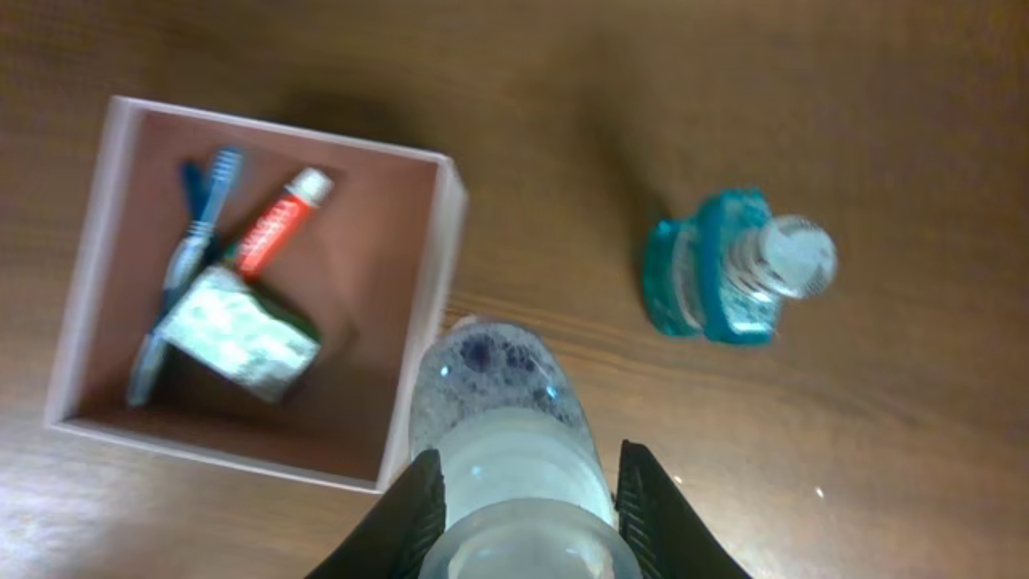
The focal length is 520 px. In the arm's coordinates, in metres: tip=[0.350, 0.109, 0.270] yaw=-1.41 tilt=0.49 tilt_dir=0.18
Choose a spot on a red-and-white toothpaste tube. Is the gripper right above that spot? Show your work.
Red-and-white toothpaste tube: pixel (286, 214)
Spot straight below the gripper: (516, 361)
Error right in the image: about -0.160 m
Error up in the image: about 0.101 m
Image right, in the arm's axes = (cos(yaw), sin(yaw)) = (cos(-1.41), sin(-1.41)) = (0.160, -0.987)
Image up, in the arm's axes = (-sin(yaw), cos(yaw)) = (0.987, 0.160)
Move = error right * image right + error up * image up = -0.160 * (0.160, -0.987) + 0.101 * (0.987, 0.160) = (0.074, 0.174) m
New position = tip + move = (0.350, 0.109) + (0.074, 0.174) = (0.424, 0.283) m
Length of the move = sqrt(0.074^2 + 0.174^2) = 0.189 m
Lined up (within 0.02 m)? 0.189 >= 0.02, so no
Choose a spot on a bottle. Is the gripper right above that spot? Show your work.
Bottle: pixel (737, 258)
Spot straight below the gripper: (516, 361)
Error right in the image: about 0.093 m
Error up in the image: about 0.055 m
Image right, in the arm's axes = (cos(yaw), sin(yaw)) = (cos(-1.41), sin(-1.41)) = (0.160, -0.987)
Image up, in the arm's axes = (-sin(yaw), cos(yaw)) = (0.987, 0.160)
Move = error right * image right + error up * image up = 0.093 * (0.160, -0.987) + 0.055 * (0.987, 0.160) = (0.069, -0.083) m
New position = tip + move = (0.350, 0.109) + (0.069, -0.083) = (0.419, 0.026) m
Length of the move = sqrt(0.069^2 + (-0.083)^2) = 0.108 m
Lined up (within 0.02 m)? 0.108 >= 0.02, so no
